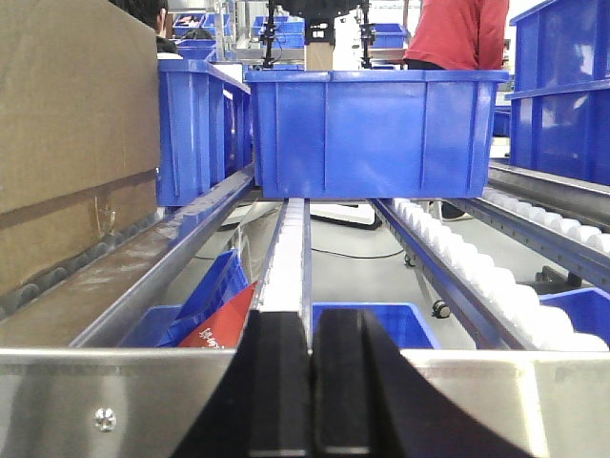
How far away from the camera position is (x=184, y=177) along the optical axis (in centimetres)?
61.8

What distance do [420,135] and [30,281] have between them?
507 mm

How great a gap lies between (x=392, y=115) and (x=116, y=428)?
1.799ft

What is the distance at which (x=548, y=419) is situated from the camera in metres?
0.185

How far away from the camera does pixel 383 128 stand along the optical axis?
65.1 centimetres

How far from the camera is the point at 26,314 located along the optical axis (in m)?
0.249

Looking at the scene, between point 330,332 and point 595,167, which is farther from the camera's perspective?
point 595,167

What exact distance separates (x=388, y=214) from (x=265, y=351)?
0.553 meters

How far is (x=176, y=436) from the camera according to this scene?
16.9 cm

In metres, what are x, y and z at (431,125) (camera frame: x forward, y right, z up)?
(0.652, 0.174, 0.122)

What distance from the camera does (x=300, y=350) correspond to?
0.094 metres

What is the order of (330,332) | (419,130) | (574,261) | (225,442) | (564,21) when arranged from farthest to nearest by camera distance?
(564,21), (419,130), (574,261), (330,332), (225,442)

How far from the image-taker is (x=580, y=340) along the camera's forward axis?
0.246m

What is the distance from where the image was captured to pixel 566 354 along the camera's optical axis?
0.192 m

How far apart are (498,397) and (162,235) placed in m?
0.269

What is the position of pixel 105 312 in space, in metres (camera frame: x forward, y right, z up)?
(0.250, -0.106, -0.052)

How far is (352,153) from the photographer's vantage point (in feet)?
2.172

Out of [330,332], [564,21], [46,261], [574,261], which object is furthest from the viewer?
[564,21]

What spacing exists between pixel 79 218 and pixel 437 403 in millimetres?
351

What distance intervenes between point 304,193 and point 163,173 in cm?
19.8

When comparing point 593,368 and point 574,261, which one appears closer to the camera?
point 593,368

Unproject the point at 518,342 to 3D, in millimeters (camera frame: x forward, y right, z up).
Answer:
(257, 115, -70)

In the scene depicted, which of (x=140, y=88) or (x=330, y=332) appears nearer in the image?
(x=330, y=332)
